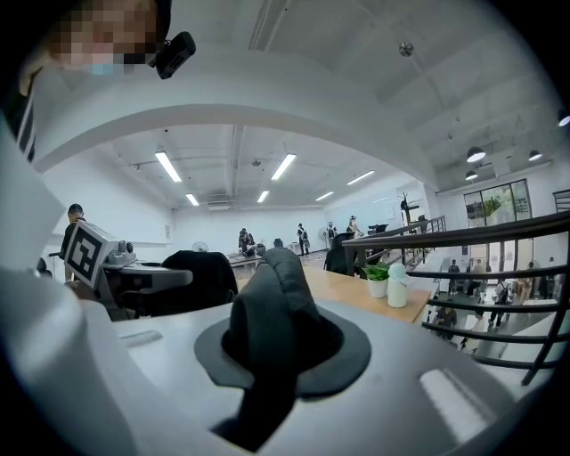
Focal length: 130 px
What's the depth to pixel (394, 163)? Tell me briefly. The depth is 2.08 meters.
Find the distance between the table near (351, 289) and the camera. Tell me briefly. Looks like 0.76 meters.
